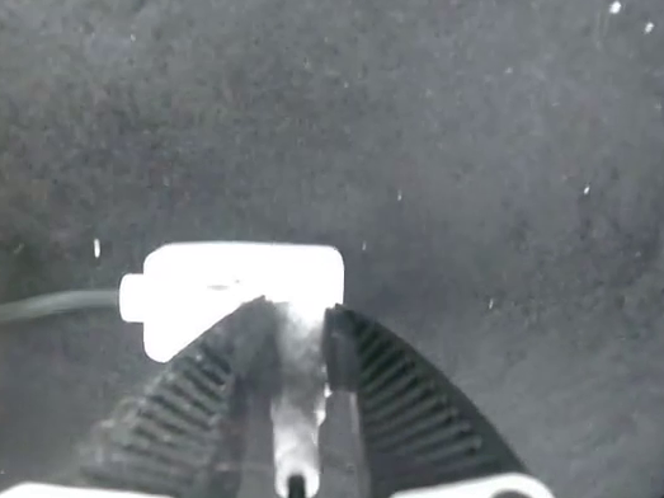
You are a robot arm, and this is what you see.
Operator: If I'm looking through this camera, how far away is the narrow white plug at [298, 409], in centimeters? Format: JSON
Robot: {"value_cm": 12.6}
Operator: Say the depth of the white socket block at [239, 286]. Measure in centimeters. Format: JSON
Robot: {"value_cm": 13.4}
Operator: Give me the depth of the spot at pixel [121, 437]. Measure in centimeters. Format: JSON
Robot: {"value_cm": 8.5}
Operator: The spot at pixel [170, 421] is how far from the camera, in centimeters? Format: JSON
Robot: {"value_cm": 9.1}
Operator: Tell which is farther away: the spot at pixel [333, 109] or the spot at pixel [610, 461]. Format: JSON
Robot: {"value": "spot at pixel [610, 461]"}
